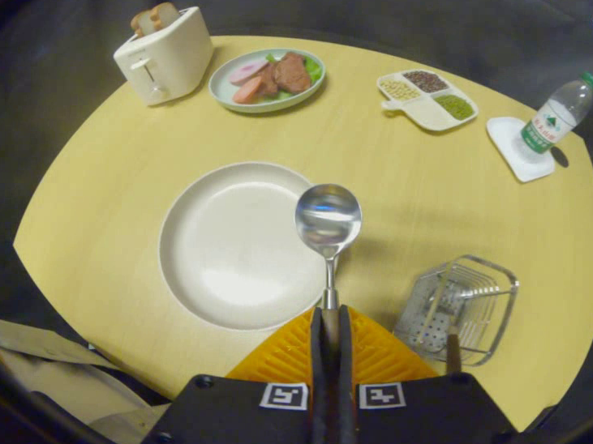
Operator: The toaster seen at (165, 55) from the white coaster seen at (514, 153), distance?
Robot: 62.0 cm.
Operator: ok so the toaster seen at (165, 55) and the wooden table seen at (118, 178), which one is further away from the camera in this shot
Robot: The wooden table.
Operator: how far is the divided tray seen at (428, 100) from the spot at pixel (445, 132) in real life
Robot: 7.9 cm.
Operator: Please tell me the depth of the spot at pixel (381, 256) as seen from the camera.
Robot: 29.7 cm.
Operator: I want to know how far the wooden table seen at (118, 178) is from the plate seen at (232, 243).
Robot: 27.8 cm.
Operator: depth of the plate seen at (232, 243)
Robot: 31.8 cm.
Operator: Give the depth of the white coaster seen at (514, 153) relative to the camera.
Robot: 31.4 cm.
